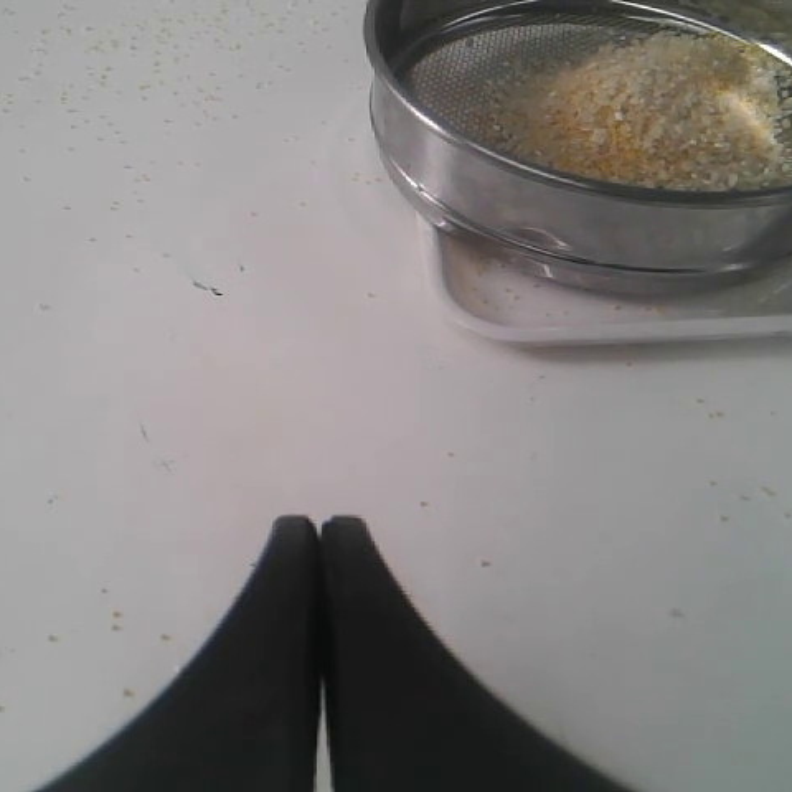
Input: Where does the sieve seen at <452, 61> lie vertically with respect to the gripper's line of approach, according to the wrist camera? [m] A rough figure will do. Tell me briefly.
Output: You need 0.07 m up.
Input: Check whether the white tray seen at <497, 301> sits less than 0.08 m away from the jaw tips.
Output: No
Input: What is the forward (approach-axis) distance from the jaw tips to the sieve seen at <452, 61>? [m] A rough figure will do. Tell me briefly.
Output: Looks like 0.31 m.
